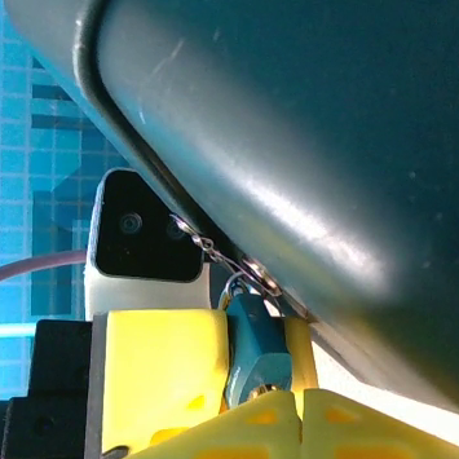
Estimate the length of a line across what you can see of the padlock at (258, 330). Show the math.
Physical size ≈ 2.1 cm
Opposite edges: (257, 388), (260, 296)
Size in the image = √((260 − 257)² + (388 − 296)²) = 92 px
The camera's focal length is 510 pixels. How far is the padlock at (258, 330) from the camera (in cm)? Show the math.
Distance = focal length × physical size ÷ size in the image = 510 × 2.1 ÷ 92 = 11.6 cm
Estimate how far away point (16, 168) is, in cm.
70.2
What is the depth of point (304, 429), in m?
0.074
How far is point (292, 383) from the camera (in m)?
0.113
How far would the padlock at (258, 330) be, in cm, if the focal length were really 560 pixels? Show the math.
Distance = focal length × physical size ÷ size in the image = 560 × 2.1 ÷ 92 = 12.8 cm
